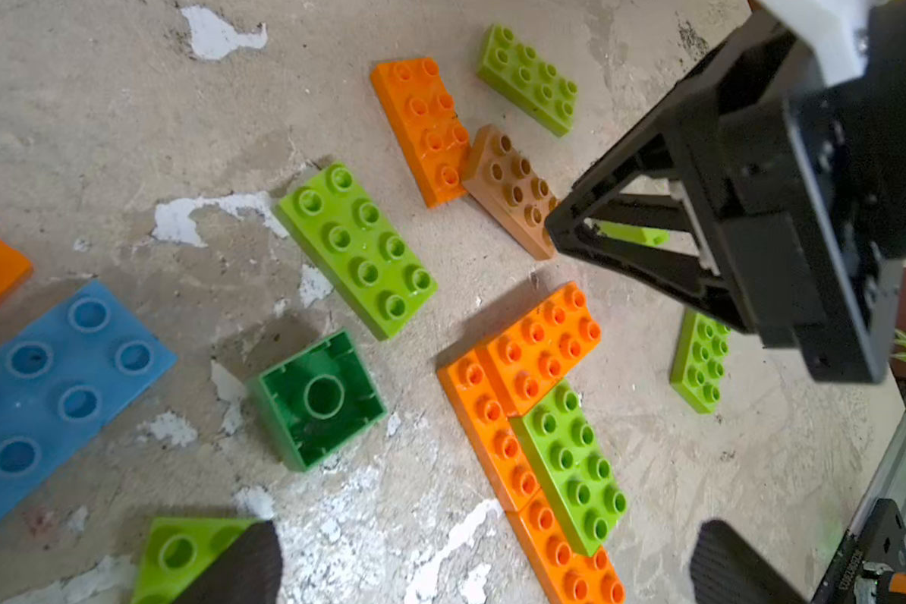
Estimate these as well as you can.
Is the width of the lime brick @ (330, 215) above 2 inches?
nope

